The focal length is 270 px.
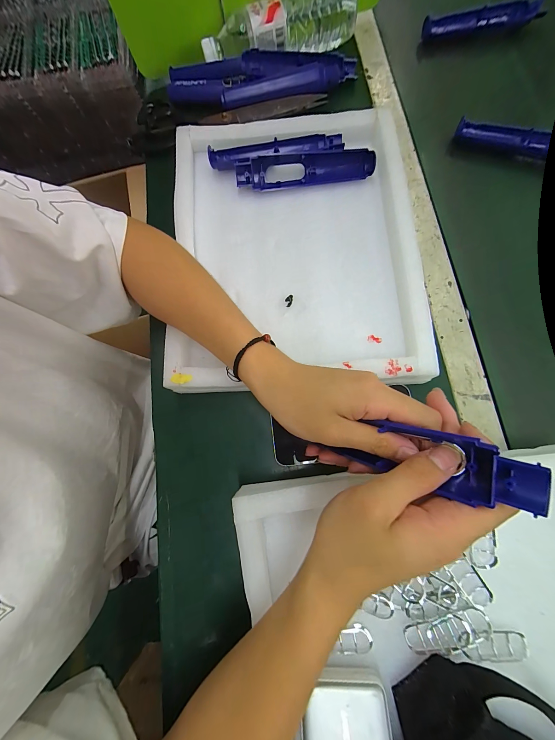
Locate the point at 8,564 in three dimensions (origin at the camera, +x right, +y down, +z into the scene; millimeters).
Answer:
(-206, 149, 209)

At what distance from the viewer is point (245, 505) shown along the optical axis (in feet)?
0.839

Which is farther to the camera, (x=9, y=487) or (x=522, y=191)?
(x=522, y=191)

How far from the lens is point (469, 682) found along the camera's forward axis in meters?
0.217

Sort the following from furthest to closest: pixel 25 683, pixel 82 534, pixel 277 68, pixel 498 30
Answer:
pixel 498 30, pixel 277 68, pixel 82 534, pixel 25 683

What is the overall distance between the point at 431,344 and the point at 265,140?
33.6 centimetres

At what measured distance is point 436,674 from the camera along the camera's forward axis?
0.757 feet

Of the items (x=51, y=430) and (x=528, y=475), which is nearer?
(x=528, y=475)

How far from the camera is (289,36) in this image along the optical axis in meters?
0.393

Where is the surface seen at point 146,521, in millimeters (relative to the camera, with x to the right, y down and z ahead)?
(-216, 248, 451)

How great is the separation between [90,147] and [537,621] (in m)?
1.150

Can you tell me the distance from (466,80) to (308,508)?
2.421ft

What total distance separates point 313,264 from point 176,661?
0.444m

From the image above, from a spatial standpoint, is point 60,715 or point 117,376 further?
point 117,376

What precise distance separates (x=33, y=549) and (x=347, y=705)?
0.932 ft

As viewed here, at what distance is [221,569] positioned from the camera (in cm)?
29.2

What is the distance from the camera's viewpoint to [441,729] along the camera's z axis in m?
0.211

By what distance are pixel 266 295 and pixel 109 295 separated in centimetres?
17.3

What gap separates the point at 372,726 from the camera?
0.724ft

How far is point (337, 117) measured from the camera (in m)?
0.349

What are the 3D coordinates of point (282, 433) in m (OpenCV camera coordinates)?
(0.005, 0.069, 0.302)

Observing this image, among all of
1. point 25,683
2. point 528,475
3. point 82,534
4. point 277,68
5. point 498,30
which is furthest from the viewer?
point 498,30

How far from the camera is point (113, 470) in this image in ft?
1.231
